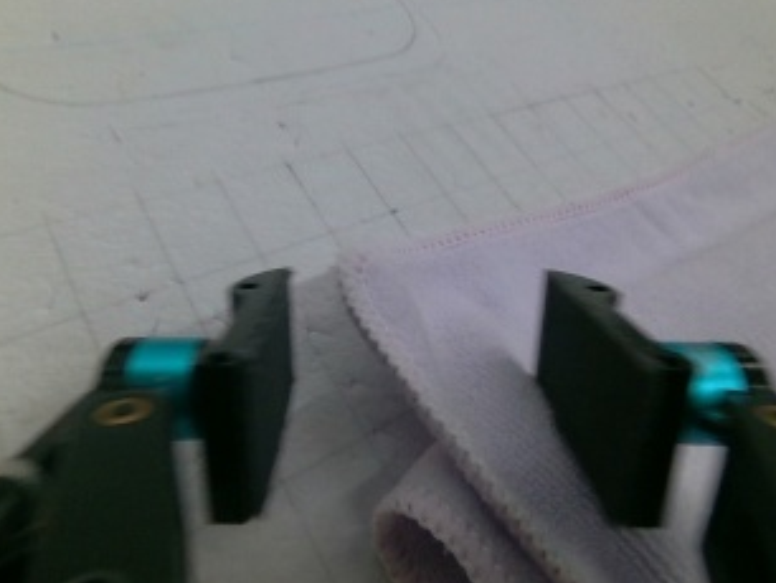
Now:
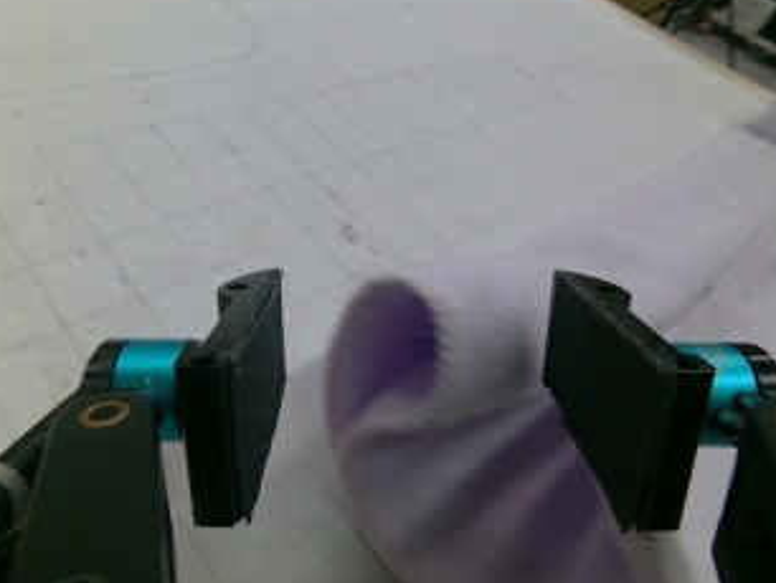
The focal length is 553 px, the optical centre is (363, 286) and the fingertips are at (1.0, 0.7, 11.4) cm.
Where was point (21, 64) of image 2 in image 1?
[120, 53]
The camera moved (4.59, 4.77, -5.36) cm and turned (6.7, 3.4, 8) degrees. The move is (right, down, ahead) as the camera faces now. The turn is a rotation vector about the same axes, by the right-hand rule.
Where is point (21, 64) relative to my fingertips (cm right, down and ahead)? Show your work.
Same point in image 1: (120, 53)
Lens distortion: small
Corrected for the turn = (120, 53) rotated by (-6.7, -3.4, -8) degrees = (64, 157)
Parallax in y = 157 − 64 = 93 px
Pixels from centre = 157 − 286 = -129 px
Depth = (focal length × move down − pixels from centre × move ahead) ÷ parallax = (553 × 4.77 − (-129) × (-5.36)) ÷ 93 = (2637.81 − 691.44) ÷ 93 = 1946.37 ÷ 93 = 20.9 cm
Right of the camera = (x − centre x) × depth ÷ focal length = (21 − 363) × 20.9 ÷ 553 = -12.9 cm
Down from the camera = (y − centre y) × depth ÷ focal length = (64 − 286) × 20.9 ÷ 553 = -8.4 cm
Offset = (right, down, depth) − fingertips = (-12.9, -8.4, 20.9) − (1.0, 0.7, 11.4) = (-13.9, -9.1, 9.5) cm
If I closed now, would that point be between the fingertips? no
